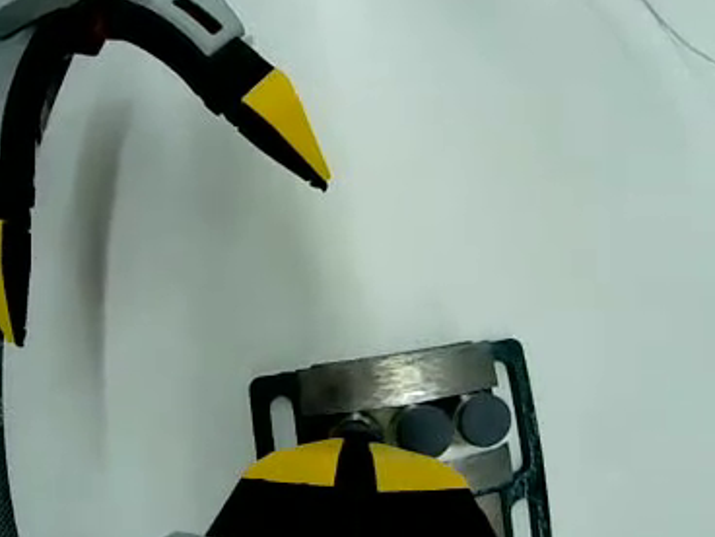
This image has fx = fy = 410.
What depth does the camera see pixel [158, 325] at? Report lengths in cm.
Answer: 21 centimeters
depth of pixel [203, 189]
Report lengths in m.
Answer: 0.24 meters
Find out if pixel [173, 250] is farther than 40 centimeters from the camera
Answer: no
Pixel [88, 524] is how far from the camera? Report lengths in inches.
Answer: 7 inches
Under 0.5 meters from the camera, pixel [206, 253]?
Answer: yes
